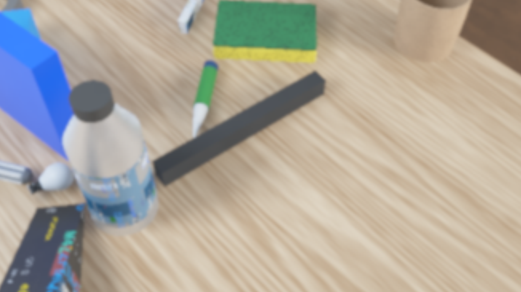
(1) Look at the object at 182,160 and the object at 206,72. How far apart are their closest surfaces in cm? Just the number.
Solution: 0.9
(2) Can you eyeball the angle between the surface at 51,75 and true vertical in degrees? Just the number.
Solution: 0
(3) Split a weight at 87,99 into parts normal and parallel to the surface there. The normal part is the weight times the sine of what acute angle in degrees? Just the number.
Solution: 90
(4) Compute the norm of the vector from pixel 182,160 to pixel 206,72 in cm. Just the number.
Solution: 11.8
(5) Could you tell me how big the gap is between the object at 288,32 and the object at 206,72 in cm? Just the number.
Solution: 1.5
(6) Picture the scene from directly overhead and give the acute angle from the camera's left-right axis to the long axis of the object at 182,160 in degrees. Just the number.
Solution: 37
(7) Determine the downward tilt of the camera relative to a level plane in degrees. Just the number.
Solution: 54
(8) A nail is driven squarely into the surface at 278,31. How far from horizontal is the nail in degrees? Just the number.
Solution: 90
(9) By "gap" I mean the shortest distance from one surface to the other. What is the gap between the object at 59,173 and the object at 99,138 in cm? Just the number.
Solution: 2.3
